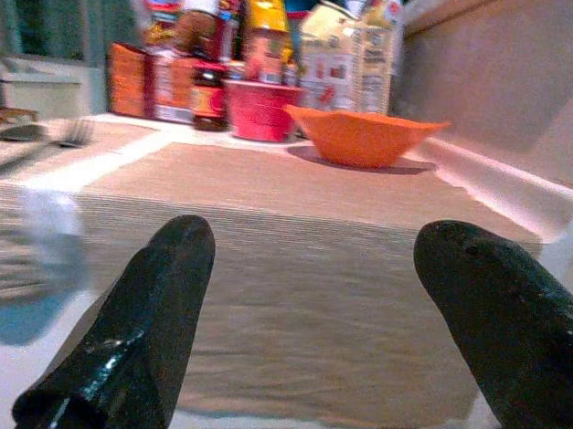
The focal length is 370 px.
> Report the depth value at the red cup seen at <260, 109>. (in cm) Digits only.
53.2
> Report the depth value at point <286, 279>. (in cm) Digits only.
27.6
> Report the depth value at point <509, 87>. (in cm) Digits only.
35.8
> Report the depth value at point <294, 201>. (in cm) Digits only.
28.6
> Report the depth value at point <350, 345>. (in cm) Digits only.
29.7
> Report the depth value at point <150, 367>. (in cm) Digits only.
6.1
